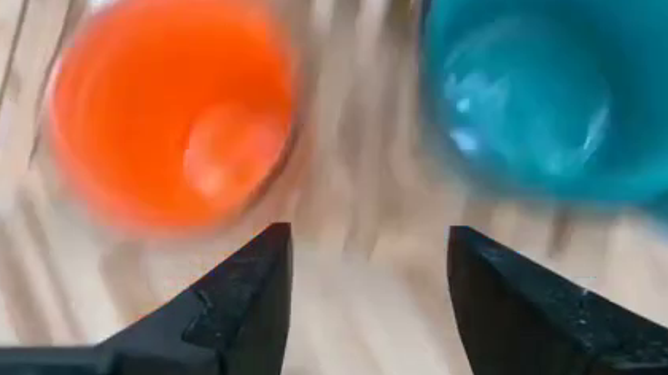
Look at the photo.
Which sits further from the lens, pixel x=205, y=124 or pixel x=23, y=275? pixel x=23, y=275
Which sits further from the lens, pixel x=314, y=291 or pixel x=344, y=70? pixel x=314, y=291
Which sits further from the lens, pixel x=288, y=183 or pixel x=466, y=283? pixel x=288, y=183
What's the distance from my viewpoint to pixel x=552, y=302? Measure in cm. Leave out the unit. 7.1
